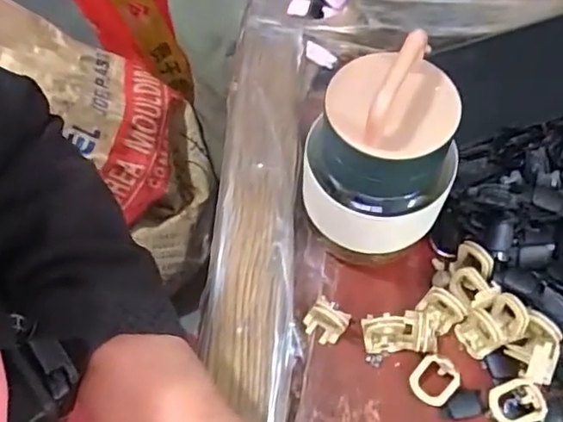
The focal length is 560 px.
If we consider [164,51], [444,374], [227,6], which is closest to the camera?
[444,374]

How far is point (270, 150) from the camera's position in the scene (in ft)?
1.138

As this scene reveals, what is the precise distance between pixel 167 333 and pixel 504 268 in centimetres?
18.3

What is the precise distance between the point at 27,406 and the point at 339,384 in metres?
0.154

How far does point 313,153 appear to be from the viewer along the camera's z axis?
0.915ft

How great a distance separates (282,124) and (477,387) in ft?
0.640

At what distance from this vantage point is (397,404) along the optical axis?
292 mm

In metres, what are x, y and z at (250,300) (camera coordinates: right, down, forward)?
(-0.017, 0.049, 0.305)

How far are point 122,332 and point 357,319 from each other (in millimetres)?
137

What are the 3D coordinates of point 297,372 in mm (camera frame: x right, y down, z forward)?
(9, 88, 302)

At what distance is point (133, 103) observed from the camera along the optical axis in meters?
0.800

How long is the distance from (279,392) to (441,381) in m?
0.086

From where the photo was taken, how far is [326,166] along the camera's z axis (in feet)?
0.897

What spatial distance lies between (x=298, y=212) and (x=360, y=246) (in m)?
0.056

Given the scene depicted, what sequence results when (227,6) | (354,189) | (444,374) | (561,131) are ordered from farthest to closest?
1. (227,6)
2. (561,131)
3. (444,374)
4. (354,189)

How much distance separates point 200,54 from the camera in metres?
0.670

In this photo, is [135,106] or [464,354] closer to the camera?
[464,354]

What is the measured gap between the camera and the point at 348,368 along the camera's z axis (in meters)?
0.303

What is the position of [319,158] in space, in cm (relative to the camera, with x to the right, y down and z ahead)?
(1.9, -2.6, 27.5)

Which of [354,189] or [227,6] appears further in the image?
[227,6]

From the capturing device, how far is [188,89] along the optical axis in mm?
980

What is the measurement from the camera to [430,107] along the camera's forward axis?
0.810 feet
